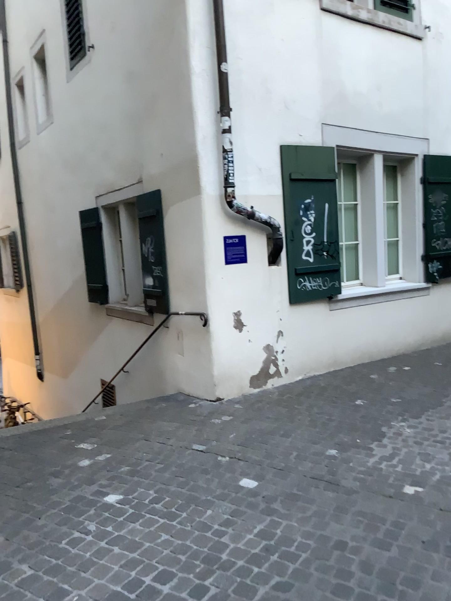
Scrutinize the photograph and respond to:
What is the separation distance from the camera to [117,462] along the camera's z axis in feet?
11.5

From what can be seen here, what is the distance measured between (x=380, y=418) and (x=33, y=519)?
107 inches

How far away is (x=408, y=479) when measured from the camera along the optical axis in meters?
3.06

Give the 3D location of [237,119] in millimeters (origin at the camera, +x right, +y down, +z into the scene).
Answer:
(121, -1654, 4746)

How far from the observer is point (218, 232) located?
15.8 feet

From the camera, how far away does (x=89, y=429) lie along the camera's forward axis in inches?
169

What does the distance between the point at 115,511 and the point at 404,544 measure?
153 centimetres

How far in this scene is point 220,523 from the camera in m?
2.64

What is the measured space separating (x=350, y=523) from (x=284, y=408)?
6.26 ft

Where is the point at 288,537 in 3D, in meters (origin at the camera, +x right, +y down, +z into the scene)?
(0.32, 1.21, 2.49)

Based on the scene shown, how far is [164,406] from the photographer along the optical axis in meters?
4.78

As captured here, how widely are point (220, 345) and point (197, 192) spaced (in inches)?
58.4

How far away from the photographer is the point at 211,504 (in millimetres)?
2838

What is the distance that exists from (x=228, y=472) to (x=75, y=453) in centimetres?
124

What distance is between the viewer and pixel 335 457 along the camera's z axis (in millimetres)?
3404

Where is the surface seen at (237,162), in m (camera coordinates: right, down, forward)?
(0.12, -1.26, 4.78)

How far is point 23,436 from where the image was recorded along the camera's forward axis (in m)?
4.24

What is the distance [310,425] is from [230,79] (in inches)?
126
